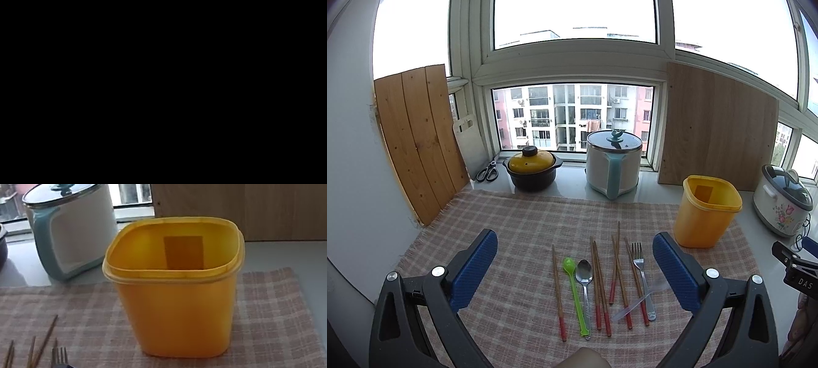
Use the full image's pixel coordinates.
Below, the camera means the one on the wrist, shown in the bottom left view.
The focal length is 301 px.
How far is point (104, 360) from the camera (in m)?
0.365
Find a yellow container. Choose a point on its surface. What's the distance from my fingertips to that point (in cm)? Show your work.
Where the fingertips would meet: pixel (210, 362), depth ≈ 12.9 cm
Yellow container: pixel (177, 287), depth ≈ 28.0 cm
Ahead = object depth - fingertip depth = 28.0 - 12.9 = 15.1 cm
Right of the fingertips ≈ -2.9 cm
Down from the fingertips ≈ -3.0 cm
Distance = sqrt(ahead^2 + right^2 + down^2) = sqrt(15.1^2 + (-2.9)^2 + (-3.0)^2) = 15.7 cm
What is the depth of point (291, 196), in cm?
54.2
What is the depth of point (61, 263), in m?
0.468
